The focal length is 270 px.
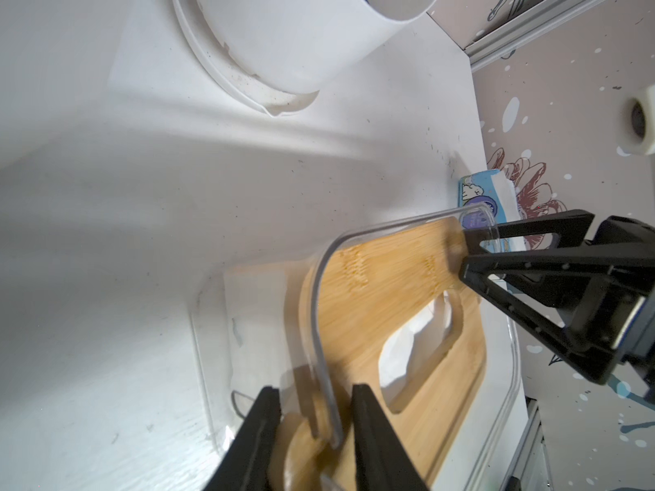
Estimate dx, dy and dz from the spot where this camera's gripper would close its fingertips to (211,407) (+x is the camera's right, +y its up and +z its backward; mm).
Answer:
(-61, -36, -57)

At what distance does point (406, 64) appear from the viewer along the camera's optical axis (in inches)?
15.01

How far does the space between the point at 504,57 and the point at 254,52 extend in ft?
2.268

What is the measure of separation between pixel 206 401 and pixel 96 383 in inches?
2.09

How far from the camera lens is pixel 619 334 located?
0.469 feet

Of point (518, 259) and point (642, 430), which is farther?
point (642, 430)

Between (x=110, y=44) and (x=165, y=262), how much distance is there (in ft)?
0.358

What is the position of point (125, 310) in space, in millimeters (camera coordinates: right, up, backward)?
(-97, -29, -130)

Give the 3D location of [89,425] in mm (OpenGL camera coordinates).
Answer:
(-103, -73, -117)

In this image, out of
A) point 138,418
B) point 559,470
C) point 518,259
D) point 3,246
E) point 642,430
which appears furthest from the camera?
point 559,470

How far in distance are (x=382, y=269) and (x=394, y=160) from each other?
9.33 inches

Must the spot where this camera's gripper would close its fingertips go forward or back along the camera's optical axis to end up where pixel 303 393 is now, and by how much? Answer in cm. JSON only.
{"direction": "back", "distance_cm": 1.7}

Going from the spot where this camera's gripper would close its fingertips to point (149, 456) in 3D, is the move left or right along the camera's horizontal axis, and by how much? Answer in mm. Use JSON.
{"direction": "left", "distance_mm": 82}

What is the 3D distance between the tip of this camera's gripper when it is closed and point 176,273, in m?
0.101

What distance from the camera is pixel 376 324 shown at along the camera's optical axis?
0.110m

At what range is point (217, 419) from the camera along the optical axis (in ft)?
0.502

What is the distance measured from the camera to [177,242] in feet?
0.491

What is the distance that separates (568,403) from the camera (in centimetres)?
58.5

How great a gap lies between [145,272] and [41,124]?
7.4cm

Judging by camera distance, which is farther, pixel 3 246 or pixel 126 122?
pixel 126 122

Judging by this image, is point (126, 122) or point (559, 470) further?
point (559, 470)

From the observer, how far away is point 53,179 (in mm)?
117

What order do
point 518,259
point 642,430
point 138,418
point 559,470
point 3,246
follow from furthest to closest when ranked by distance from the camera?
point 559,470 → point 642,430 → point 518,259 → point 138,418 → point 3,246

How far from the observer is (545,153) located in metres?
0.577

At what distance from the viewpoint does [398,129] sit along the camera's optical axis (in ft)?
1.115

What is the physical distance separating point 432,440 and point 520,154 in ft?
2.170

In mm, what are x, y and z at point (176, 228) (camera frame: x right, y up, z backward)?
(-84, 9, -150)
